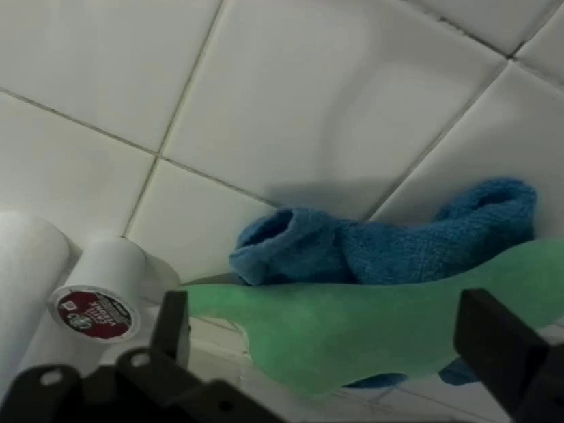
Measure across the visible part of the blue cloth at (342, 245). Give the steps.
Physical span ≈ 14.1 cm
Edges: (230, 262), (532, 219)
Apparent span = √((532 - 230)² + (262 - 219)²) = 305 px
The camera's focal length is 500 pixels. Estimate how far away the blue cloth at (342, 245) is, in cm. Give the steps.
Depth = focal length · physical span / apparent span = 500 · 14.1 / 305 = 23.1 cm
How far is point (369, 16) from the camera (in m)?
0.190
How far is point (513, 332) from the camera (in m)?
0.129
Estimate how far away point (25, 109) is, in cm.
23.6
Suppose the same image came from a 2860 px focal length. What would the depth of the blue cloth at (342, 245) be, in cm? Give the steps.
Depth = focal length · physical span / apparent span = 2860 · 14.1 / 305 = 132.2 cm
